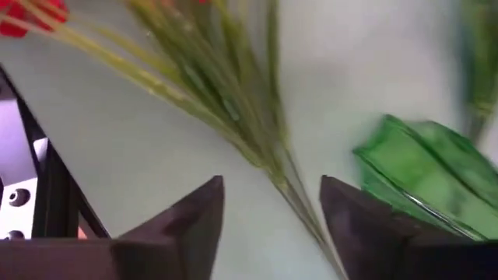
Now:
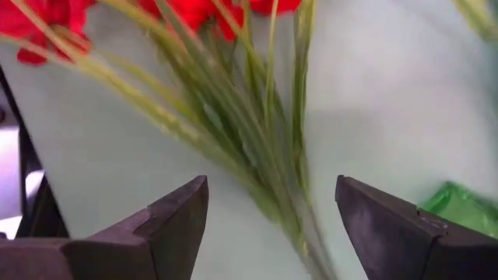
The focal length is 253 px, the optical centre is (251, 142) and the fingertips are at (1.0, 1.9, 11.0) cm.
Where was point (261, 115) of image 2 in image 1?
[237, 72]
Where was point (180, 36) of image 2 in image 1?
[156, 3]
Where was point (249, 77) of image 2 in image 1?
[224, 38]
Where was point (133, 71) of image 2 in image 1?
[116, 39]
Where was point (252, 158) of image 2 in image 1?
[233, 113]
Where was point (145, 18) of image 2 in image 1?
out of view
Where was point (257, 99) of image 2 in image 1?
[234, 58]
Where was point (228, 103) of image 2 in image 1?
[207, 64]
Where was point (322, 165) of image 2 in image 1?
[294, 111]
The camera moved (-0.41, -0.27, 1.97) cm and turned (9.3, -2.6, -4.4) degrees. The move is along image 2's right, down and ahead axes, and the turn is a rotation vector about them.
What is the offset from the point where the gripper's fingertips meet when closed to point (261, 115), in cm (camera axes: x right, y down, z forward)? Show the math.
In image 1: (237, 72)
Lens distortion: small
Without the rotation = (237, 72) rotated by (-9.3, 2.6, 4.4) degrees = (252, 114)
Parallax in x = 252 − 261 = -9 px, too small to triangulate
Depth by eye ≈ 13.1 cm
Right of the camera = (x − centre x) × depth ÷ focal length = (261 − 251) × 13.1 ÷ 253 = 0.5 cm
Down from the camera = (y − centre y) × depth ÷ focal length = (115 − 142) × 13.1 ÷ 253 = -1.4 cm
Offset = (right, down, depth) − fingertips = (0.5, -1.4, 13.1) − (1.0, 1.9, 11.0) = (-0.5, -3.3, 2.1) cm
If I closed now, would that point be between the fingertips? no
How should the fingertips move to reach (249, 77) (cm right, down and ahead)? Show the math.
In image 1: (224, 38)
Lens distortion: small
Without the rotation = (224, 38) rotated by (-9.3, 2.6, 4.4) degrees = (243, 82)
Parallax in x = 243 − 249 = -6 px, too small to triangulate
Depth by eye ≈ 12.3 cm
Right of the camera = (x − centre x) × depth ÷ focal length = (249 − 251) × 12.3 ÷ 253 = -0.1 cm
Down from the camera = (y − centre y) × depth ÷ focal length = (77 − 142) × 12.3 ÷ 253 = -3.2 cm
Offset = (right, down, depth) − fingertips = (-0.1, -3.2, 12.3) − (1.0, 1.9, 11.0) = (-1.1, -5.1, 1.3) cm
If I closed now, would that point be between the fingertips? no
